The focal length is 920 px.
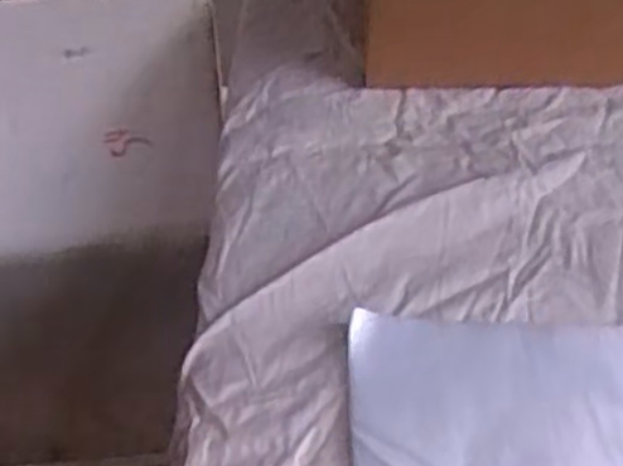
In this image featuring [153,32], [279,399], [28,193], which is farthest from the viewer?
[153,32]

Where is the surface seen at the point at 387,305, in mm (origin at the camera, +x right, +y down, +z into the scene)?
(36, 34, 437)

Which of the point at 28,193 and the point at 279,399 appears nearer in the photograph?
the point at 279,399

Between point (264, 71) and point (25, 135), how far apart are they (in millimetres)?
277

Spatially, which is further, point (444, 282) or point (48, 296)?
point (48, 296)

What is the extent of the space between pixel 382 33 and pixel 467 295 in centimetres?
16.1

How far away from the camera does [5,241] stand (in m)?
0.672

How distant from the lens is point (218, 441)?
15.60 inches

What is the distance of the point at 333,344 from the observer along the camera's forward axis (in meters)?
0.425

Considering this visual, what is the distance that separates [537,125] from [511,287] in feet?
0.374

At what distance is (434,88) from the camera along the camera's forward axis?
539 millimetres

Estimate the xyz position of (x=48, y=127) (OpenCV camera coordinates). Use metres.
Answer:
(-0.218, -0.088, 0.756)

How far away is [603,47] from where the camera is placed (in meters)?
0.509

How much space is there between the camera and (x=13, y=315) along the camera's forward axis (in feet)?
2.363

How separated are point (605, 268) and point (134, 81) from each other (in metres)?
0.471

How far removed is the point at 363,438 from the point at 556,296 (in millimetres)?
122

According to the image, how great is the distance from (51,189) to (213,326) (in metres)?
0.318

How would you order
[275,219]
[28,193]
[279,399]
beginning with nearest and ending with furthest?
[279,399]
[275,219]
[28,193]

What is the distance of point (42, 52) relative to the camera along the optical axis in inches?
31.63

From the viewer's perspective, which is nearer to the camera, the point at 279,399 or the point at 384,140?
the point at 279,399

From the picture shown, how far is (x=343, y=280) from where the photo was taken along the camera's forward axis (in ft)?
1.462

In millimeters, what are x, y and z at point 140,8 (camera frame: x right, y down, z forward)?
(-155, -204, 833)

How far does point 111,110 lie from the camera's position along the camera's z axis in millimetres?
763
